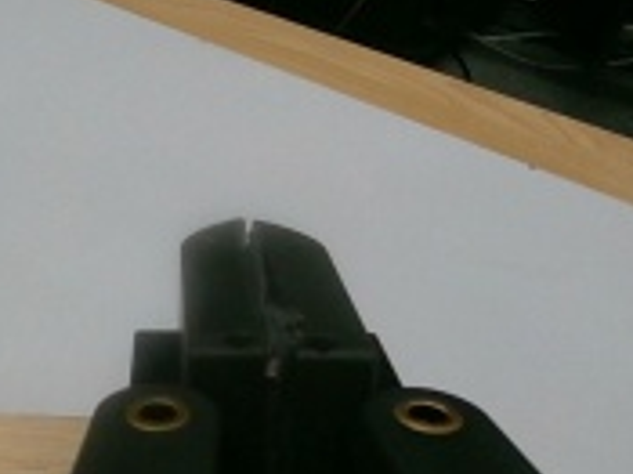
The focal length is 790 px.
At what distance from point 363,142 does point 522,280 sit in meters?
0.109

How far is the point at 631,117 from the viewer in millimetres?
1754

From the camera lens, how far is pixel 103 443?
66 mm

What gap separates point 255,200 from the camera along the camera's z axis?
1.136 ft

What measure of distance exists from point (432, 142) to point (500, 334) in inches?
5.15

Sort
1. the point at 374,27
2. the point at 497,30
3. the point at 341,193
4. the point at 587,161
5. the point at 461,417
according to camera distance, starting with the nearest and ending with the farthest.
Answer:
the point at 461,417 < the point at 341,193 < the point at 587,161 < the point at 374,27 < the point at 497,30

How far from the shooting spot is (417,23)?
1710 mm

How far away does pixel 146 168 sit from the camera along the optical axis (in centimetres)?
35.5

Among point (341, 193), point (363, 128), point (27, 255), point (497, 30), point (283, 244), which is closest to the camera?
point (283, 244)

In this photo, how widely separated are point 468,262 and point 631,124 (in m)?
1.524

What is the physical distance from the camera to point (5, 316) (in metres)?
0.272

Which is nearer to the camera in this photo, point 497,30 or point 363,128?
point 363,128

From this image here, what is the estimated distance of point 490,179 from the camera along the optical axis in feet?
1.248

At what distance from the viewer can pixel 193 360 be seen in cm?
7.9

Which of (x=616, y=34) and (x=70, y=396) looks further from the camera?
(x=616, y=34)

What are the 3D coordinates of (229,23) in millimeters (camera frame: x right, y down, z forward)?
(-60, -145, 536)

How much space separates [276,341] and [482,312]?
234 mm

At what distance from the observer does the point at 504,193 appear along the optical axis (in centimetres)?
37.1

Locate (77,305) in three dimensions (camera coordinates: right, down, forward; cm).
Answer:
(-8.8, 2.5, 28.0)

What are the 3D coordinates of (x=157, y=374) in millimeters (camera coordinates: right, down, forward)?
(-18, 16, 88)

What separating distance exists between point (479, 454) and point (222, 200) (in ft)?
0.925

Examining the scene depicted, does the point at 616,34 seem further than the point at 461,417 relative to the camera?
Yes

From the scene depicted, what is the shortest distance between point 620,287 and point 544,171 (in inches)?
3.13
